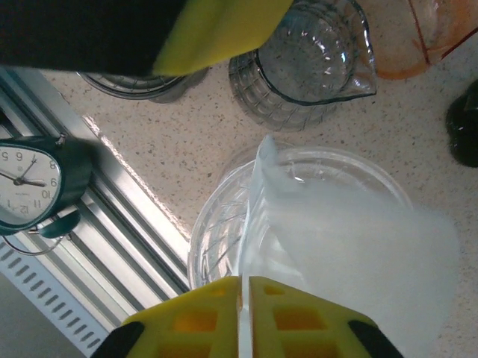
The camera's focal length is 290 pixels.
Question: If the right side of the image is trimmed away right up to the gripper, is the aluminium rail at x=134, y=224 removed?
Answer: no

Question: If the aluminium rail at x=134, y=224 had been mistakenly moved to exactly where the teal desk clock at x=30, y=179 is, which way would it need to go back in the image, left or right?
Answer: right

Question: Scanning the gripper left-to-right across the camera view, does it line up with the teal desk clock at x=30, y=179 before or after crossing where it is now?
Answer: before

